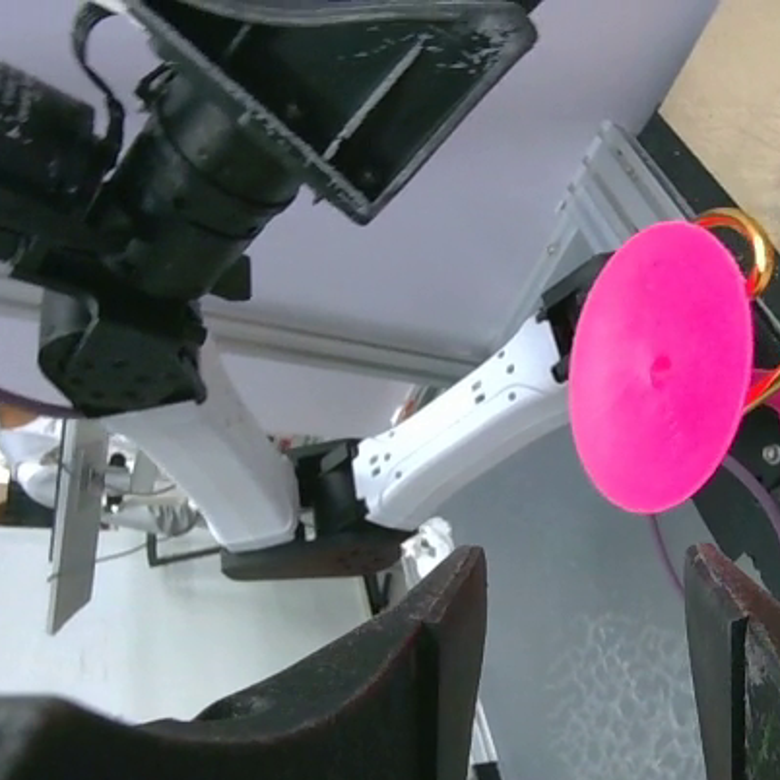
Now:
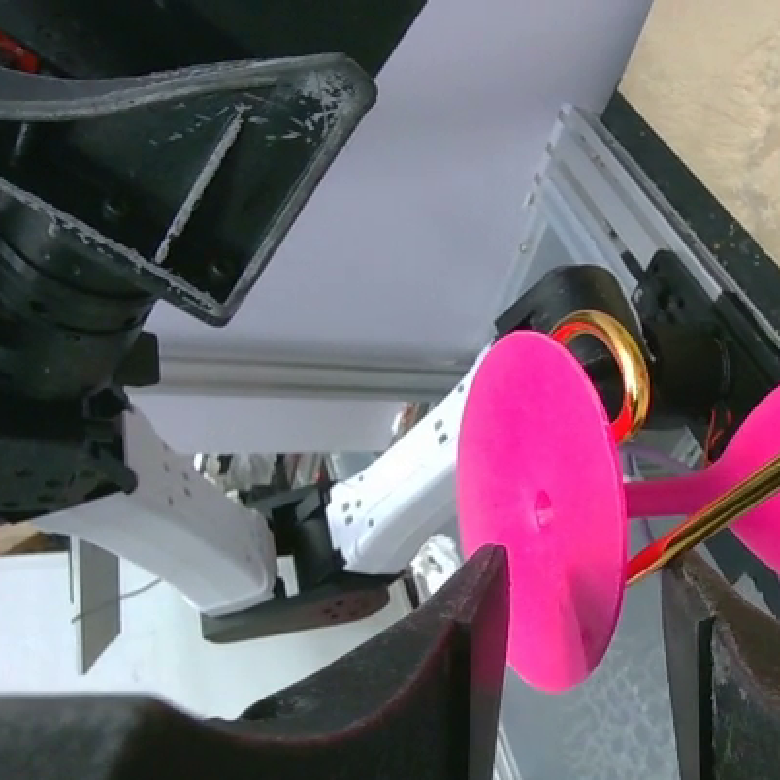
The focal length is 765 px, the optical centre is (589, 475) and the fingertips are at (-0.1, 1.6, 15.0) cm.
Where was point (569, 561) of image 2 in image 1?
[683, 407]
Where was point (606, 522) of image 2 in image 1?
[725, 374]
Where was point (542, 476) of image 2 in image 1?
[668, 339]
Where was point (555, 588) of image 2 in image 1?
[673, 426]
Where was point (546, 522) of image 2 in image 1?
[661, 381]
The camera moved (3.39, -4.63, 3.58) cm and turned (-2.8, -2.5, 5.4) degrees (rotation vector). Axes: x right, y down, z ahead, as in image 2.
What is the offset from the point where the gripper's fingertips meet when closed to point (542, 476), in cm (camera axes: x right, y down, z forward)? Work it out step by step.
In image 1: (668, 339)
Lens distortion: small
Without the rotation = (668, 339) rotated by (2.8, 2.5, -5.4) degrees = (688, 291)
Parallax in y = 291 - 476 = -185 px
Pixels from centre = 291 - 475 = -184 px
Depth = (focal length · move down - pixels from centre · move ahead) / parallax = (765 · (-4.63) - (-184) · 3.58) / (-185) = (-3541.95 - (-658.72)) / (-185) = -2883.23 / (-185) = 15.6 cm
Right of the camera = (x - centre x) · depth / focal length = (542 - 589) · 15.6 / 765 = -1.0 cm
Down from the camera = (y - centre y) · depth / focal length = (476 - 475) · 15.6 / 765 = 0.0 cm
From the fingertips = (right, down, depth) - fingertips = (-1.0, 0.0, 15.6) - (-0.1, 1.6, 15.0) = (-0.9, -1.6, 0.6) cm
If I closed now, would that point be between the fingertips? no
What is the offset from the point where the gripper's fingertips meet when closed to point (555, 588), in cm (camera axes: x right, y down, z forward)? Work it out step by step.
In image 1: (673, 426)
Lens distortion: small
Without the rotation = (673, 426) rotated by (2.8, 2.5, -5.4) degrees = (701, 379)
Parallax in y = 379 - 588 = -209 px
Pixels from centre = 379 - 475 = -96 px
Depth = (focal length · move down - pixels from centre · move ahead) / parallax = (765 · (-4.63) - (-96) · 3.58) / (-209) = (-3541.95 - (-343.68)) / (-209) = -3198.27 / (-209) = 15.3 cm
Right of the camera = (x - centre x) · depth / focal length = (555 - 589) · 15.3 / 765 = -0.7 cm
Down from the camera = (y - centre y) · depth / focal length = (588 - 475) · 15.3 / 765 = 2.3 cm
From the fingertips = (right, down, depth) - fingertips = (-0.7, 2.3, 15.3) - (-0.1, 1.6, 15.0) = (-0.6, 0.7, 0.3) cm
If I closed now, would that point be between the fingertips? yes
